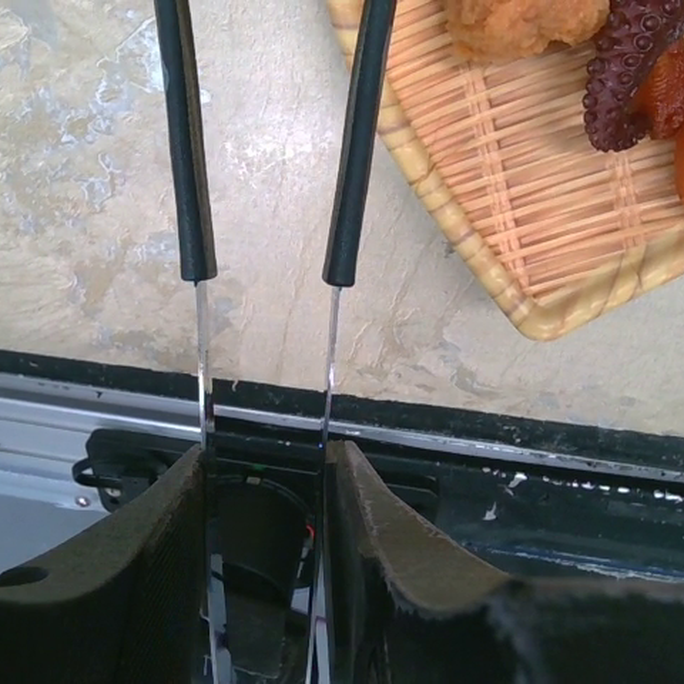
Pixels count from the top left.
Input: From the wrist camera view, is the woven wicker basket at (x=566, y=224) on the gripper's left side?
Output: No.
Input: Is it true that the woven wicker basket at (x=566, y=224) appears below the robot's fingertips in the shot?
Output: No.
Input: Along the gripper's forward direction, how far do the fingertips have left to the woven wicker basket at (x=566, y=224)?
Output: 8.8 cm.
